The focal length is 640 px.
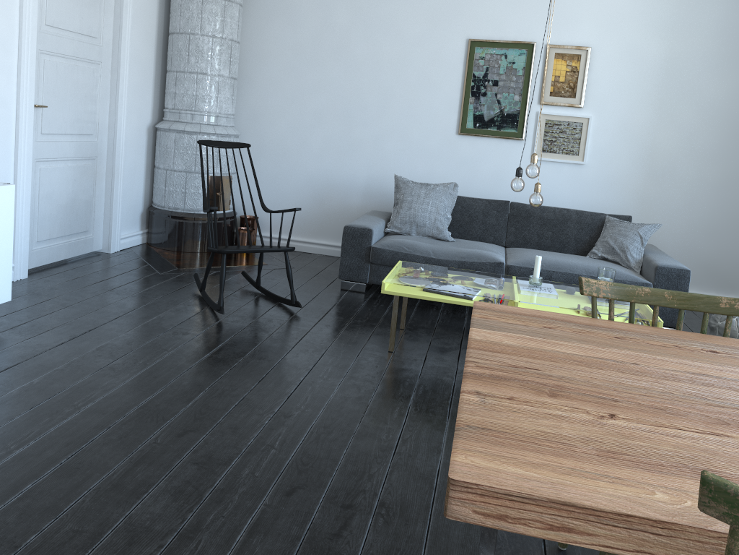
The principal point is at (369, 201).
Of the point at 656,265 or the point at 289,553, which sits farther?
the point at 656,265

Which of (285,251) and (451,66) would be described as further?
(451,66)

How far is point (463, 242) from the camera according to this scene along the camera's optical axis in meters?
4.93

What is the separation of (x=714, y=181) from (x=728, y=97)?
26.8 inches

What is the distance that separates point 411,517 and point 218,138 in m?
3.99

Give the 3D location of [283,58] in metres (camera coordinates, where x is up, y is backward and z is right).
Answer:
(1.29, -5.77, -0.78)

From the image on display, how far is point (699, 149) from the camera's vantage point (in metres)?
5.16

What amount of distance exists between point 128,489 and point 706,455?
1.69 meters

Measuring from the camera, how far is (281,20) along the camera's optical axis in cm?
574

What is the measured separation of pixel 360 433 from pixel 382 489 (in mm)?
368

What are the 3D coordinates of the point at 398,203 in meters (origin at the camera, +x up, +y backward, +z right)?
(-0.01, -5.04, 0.23)

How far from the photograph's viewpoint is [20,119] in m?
3.96

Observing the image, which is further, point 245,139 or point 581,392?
point 245,139

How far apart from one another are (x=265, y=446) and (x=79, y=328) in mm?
1552

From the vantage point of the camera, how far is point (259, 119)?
19.3 ft

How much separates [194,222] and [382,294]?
180 centimetres

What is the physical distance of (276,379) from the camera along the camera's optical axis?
294 centimetres

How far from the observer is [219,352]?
321 centimetres

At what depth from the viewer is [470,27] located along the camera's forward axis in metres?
5.42

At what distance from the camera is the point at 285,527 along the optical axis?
1.88 meters

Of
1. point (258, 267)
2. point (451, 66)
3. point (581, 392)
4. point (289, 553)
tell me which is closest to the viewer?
point (581, 392)

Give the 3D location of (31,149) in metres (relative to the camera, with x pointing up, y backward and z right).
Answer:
(0.33, -4.08, -2.17)

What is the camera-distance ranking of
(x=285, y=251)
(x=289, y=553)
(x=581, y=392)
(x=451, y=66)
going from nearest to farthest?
(x=581, y=392) < (x=289, y=553) < (x=285, y=251) < (x=451, y=66)
